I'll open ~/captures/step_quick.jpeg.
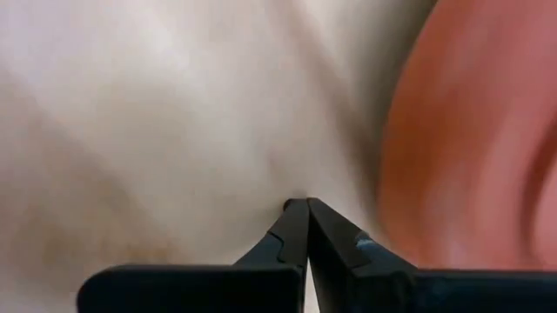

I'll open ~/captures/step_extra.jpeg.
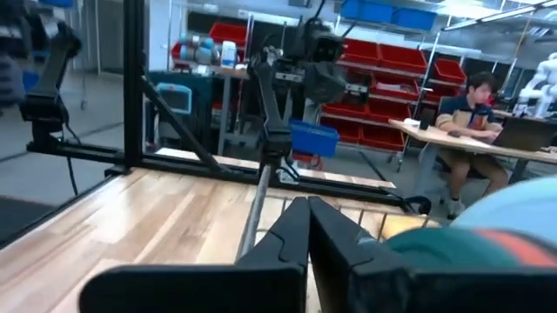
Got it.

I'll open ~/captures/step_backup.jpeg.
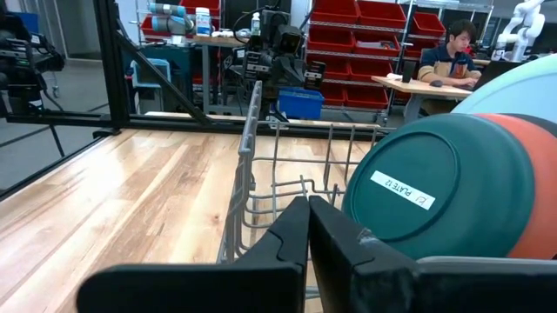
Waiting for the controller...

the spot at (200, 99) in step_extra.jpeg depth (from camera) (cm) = 244.2
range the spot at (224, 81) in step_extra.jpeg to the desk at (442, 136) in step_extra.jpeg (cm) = 180.0
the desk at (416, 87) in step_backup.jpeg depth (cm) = 207.9
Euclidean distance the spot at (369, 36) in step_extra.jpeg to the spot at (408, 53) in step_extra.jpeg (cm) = 50.9
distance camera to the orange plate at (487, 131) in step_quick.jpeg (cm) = 10.3
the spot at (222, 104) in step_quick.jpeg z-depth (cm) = 9.2
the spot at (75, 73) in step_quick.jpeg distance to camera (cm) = 7.3
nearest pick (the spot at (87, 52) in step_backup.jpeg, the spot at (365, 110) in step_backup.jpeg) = spot at (365, 110) in step_backup.jpeg
